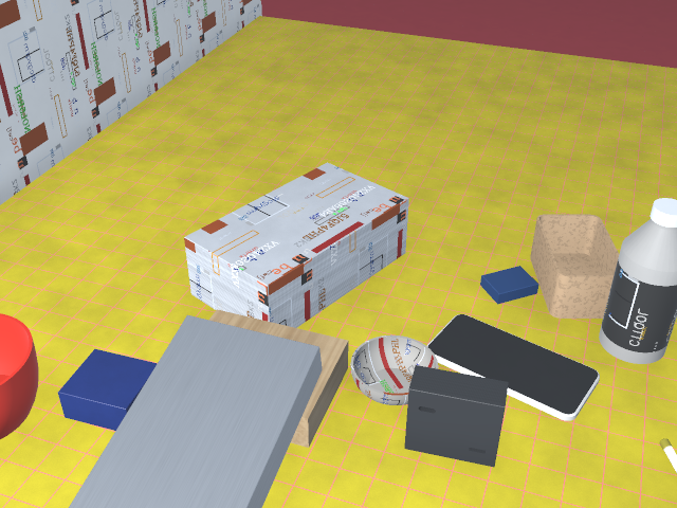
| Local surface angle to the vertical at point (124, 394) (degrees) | 90° |
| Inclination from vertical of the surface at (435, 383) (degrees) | 90° |
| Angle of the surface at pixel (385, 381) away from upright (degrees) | 90° |
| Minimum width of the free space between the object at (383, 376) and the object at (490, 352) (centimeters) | 2.1 cm |
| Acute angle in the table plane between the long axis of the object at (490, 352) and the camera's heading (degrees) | 54° |
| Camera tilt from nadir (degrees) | 55° |
